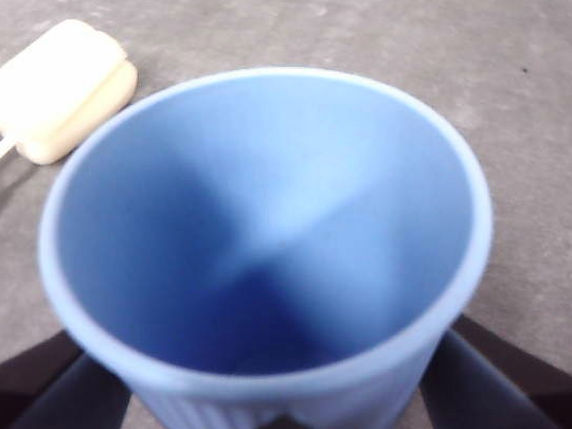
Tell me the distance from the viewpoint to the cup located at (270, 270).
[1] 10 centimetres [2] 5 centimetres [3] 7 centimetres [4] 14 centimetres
[4] 14 centimetres
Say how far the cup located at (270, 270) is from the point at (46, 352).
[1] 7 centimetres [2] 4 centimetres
[1] 7 centimetres
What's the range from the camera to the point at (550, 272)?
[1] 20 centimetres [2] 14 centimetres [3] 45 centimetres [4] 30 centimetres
[1] 20 centimetres
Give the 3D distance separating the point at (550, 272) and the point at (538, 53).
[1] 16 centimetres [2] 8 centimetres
[1] 16 centimetres
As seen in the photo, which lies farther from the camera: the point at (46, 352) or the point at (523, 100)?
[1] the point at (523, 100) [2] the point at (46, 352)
[1] the point at (523, 100)
